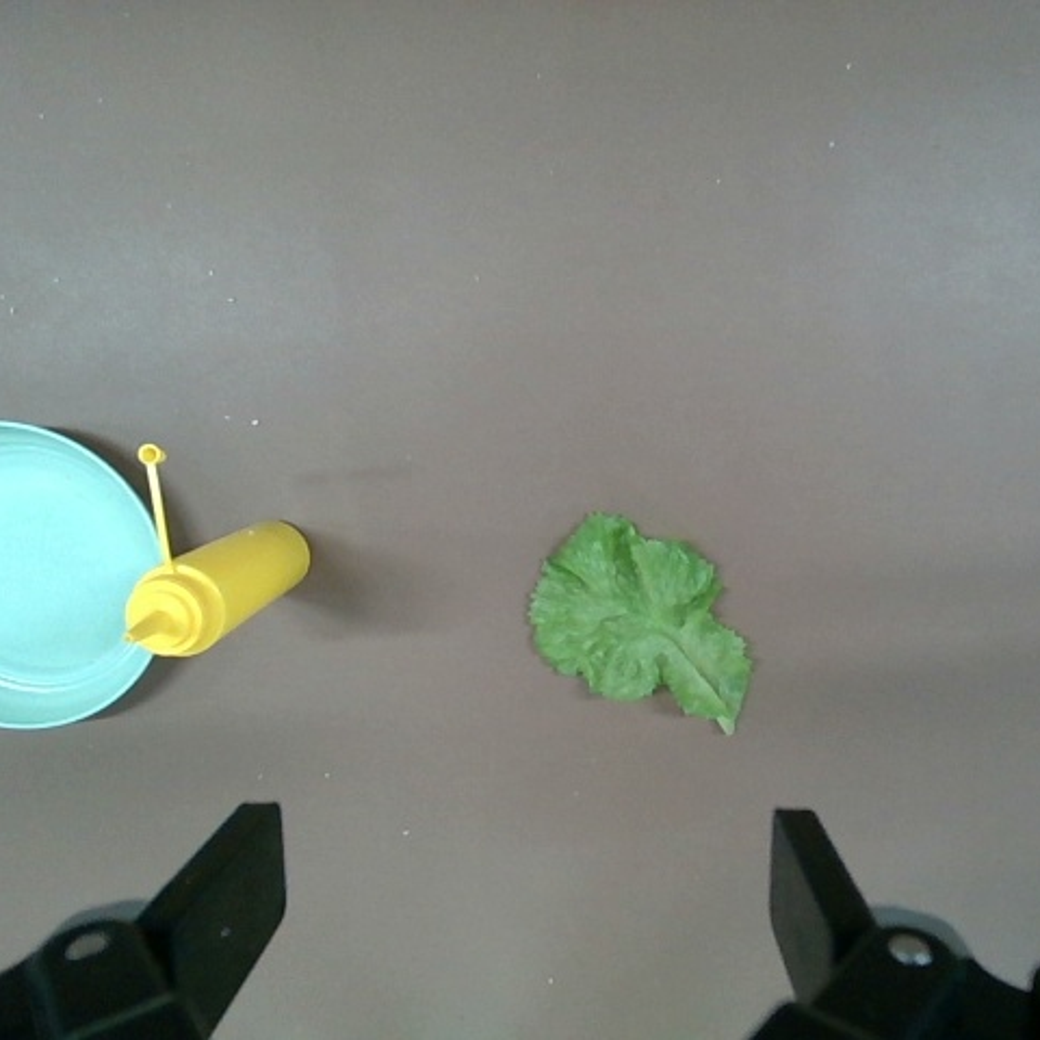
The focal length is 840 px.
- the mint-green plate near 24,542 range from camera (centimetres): 53.8
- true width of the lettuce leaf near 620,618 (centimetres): 14.3
